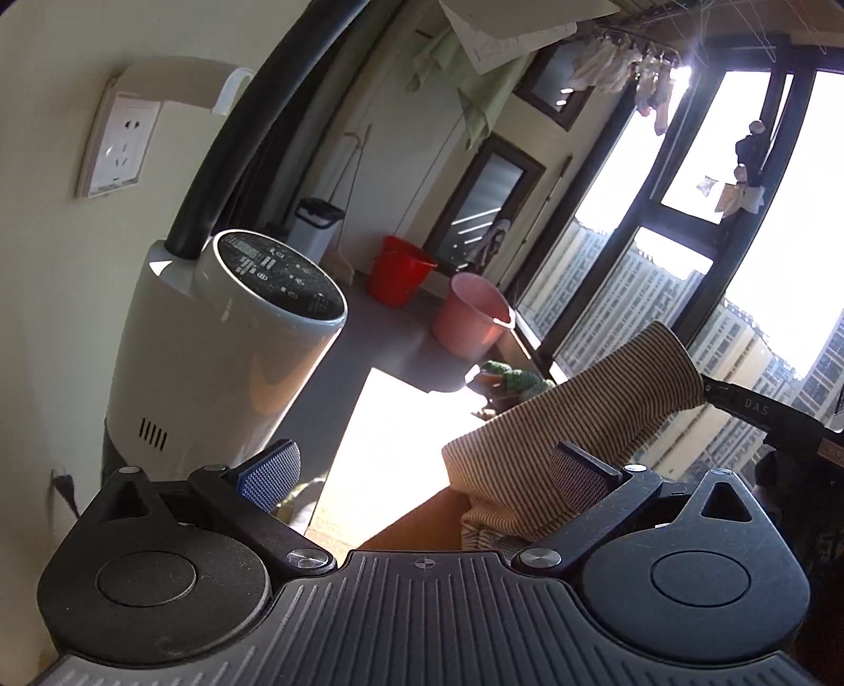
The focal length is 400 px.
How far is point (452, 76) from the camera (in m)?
1.601
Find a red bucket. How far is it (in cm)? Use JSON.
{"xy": [400, 270], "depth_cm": 209.5}
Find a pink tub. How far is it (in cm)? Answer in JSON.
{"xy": [476, 313], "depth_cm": 198.6}
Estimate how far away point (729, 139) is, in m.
1.144
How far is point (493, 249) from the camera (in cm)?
241.6
